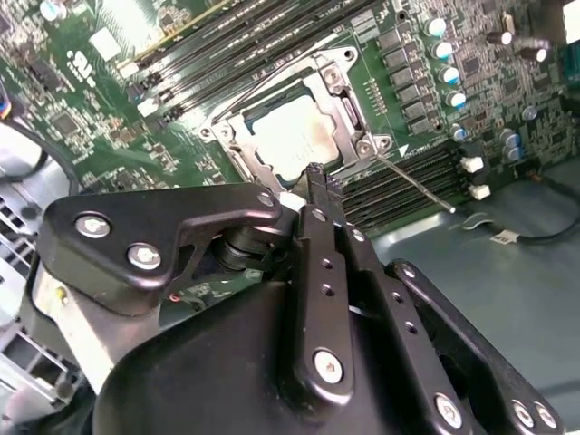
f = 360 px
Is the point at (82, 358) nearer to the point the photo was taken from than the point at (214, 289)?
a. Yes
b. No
a
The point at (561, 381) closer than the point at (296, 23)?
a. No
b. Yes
b
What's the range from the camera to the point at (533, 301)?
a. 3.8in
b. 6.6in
b
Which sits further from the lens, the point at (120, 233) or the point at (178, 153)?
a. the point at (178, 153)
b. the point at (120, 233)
a
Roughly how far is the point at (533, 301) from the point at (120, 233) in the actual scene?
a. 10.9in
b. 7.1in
b
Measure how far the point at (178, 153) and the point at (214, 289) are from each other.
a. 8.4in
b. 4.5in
b
